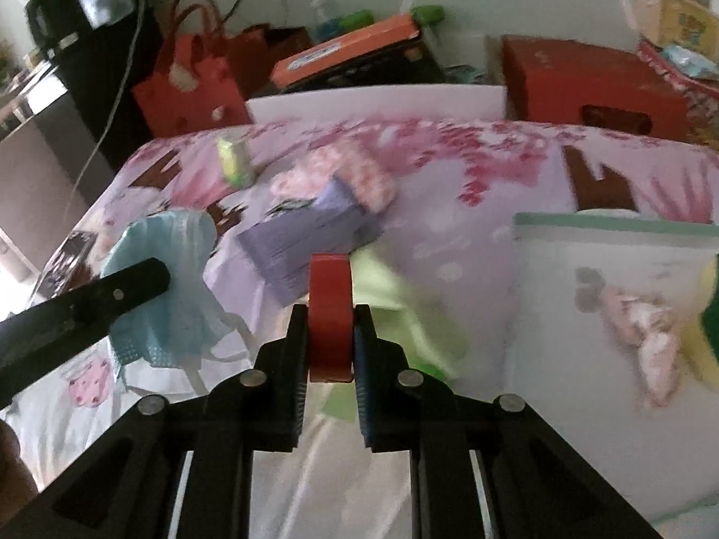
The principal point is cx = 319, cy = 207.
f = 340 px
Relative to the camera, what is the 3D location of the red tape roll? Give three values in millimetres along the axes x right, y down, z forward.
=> (2, 24, 116)
